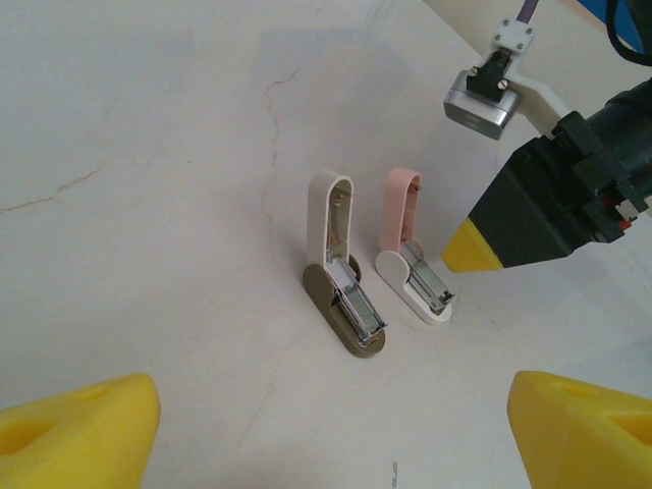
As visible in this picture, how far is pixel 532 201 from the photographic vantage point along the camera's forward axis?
0.712 feet

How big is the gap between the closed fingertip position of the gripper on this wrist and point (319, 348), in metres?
0.143

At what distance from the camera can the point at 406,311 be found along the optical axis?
279mm

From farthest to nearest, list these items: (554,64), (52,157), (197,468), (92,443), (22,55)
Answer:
(554,64) → (22,55) → (52,157) → (197,468) → (92,443)

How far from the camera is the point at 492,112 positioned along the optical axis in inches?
9.41

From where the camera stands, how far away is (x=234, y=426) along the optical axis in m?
0.192

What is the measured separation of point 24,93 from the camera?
0.806 ft

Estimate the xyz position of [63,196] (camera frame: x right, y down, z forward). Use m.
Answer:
(-0.145, -0.026, 0.220)

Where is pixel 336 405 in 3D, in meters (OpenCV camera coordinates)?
(0.006, 0.089, 0.219)

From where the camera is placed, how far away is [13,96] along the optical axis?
9.48 inches

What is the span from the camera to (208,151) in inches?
11.15

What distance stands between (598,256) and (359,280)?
1.134 feet

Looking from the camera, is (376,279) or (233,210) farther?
(376,279)

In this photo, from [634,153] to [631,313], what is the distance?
27.8cm

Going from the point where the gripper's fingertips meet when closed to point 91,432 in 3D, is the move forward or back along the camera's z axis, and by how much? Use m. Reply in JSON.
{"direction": "back", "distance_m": 0.023}

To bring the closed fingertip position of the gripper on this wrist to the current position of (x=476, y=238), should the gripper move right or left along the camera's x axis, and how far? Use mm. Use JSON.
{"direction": "right", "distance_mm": 85}

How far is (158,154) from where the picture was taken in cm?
26.3

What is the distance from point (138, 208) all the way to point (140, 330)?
76mm

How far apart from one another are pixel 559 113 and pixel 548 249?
0.076m

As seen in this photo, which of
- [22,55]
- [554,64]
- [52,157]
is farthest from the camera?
[554,64]

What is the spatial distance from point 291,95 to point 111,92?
0.151 metres

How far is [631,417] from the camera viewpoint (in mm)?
69

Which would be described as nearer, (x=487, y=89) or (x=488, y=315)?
(x=487, y=89)

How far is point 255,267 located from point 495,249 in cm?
14.2

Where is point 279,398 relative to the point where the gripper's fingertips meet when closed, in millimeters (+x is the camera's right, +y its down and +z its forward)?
(-26, 46, 115)

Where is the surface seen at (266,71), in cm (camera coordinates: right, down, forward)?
(-5.6, -15.9, 36.8)

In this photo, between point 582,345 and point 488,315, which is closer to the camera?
point 488,315
